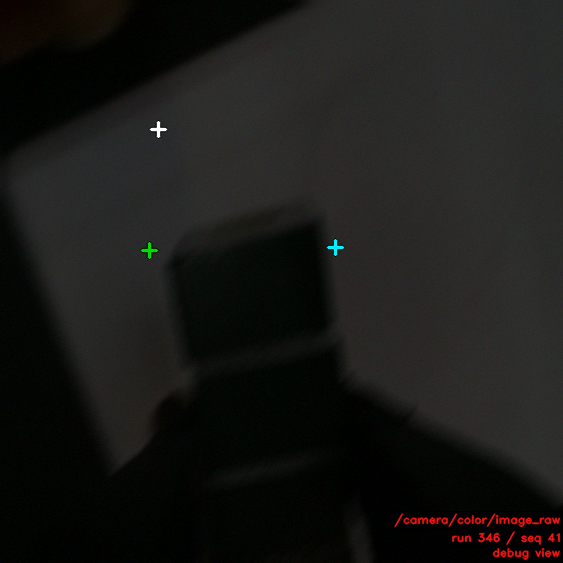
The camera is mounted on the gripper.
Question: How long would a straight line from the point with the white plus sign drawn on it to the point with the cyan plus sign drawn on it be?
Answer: 8.6 cm

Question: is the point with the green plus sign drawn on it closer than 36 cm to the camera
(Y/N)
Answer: Y

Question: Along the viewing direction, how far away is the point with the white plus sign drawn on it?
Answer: 21.1 cm

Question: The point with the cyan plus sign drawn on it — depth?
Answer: 23.5 cm

